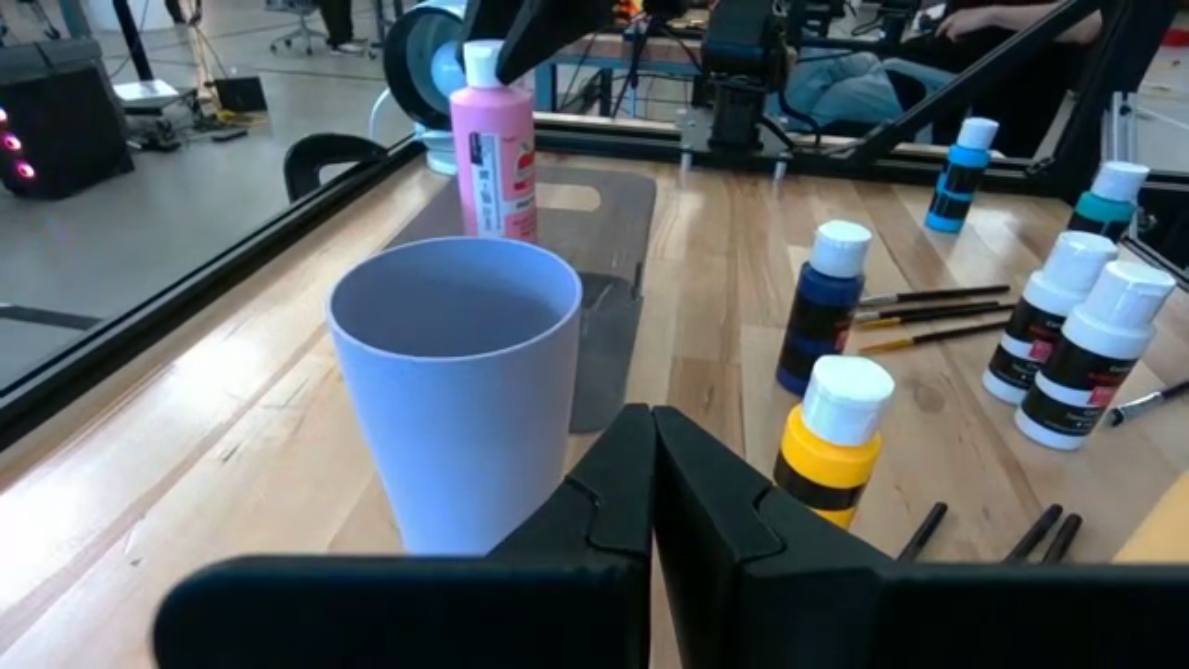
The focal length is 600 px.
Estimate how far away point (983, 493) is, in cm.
29.6
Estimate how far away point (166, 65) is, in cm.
424.6
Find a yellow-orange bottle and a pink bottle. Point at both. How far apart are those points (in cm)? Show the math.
Yellow-orange bottle: pixel (831, 443), depth ~ 20.8 cm
Pink bottle: pixel (489, 104), depth ~ 34.8 cm
Gap across the image ~ 22.4 cm
Depth gap = 34.8 - 20.8 = 14.0 cm
Straight-line distance = sqrt(gap across the image**2 + depth gap**2) = sqrt(22.4**2 + 14.0**2) = 26.4 cm
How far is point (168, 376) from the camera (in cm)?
34.8
